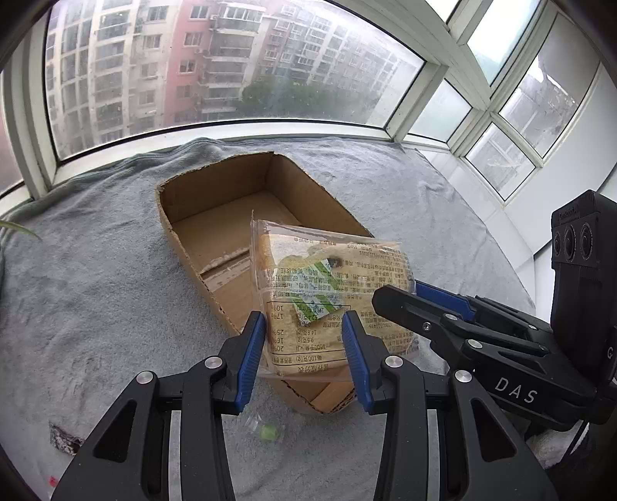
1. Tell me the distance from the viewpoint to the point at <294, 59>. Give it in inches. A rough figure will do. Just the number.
13
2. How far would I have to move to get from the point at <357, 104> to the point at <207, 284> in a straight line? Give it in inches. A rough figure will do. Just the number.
22
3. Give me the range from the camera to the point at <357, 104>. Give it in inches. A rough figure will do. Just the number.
20
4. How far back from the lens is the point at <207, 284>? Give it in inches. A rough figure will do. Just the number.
9
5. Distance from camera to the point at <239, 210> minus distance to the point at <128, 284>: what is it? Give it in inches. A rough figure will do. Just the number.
4
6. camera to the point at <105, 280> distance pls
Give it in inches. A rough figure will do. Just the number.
7
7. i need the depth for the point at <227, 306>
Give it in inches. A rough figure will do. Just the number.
9
